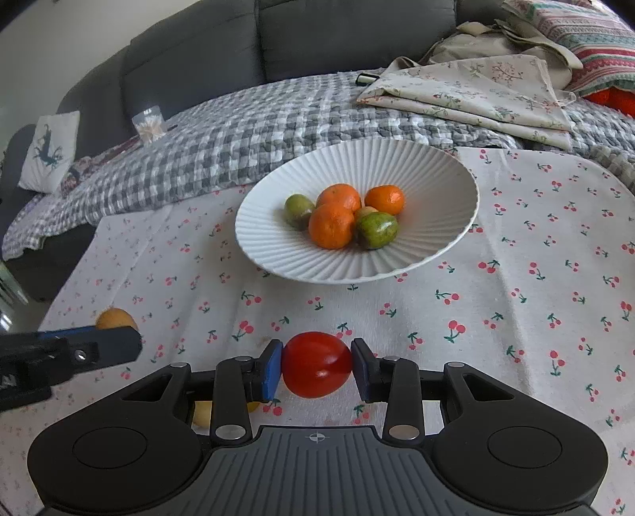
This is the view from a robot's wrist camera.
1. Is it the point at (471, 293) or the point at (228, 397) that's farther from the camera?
the point at (471, 293)
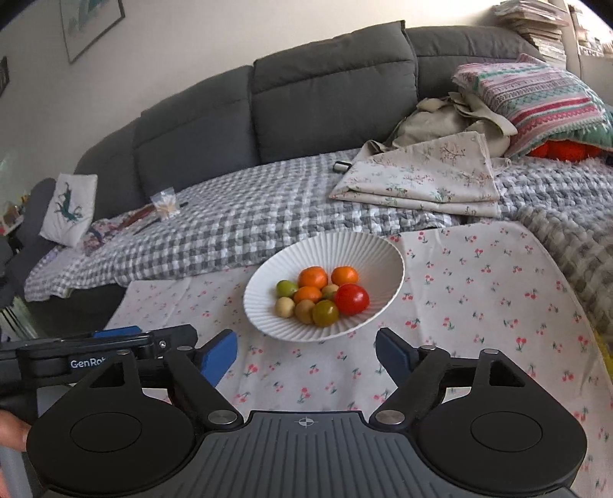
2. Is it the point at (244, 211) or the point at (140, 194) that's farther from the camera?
the point at (140, 194)
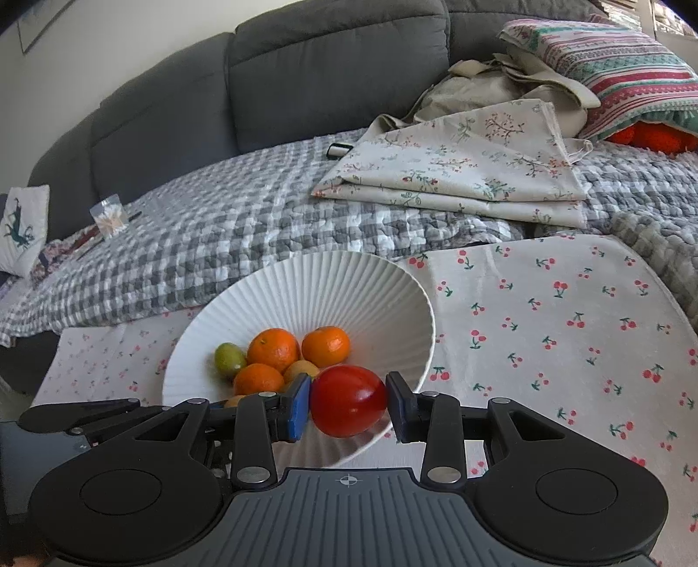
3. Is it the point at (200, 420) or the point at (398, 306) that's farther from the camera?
the point at (398, 306)
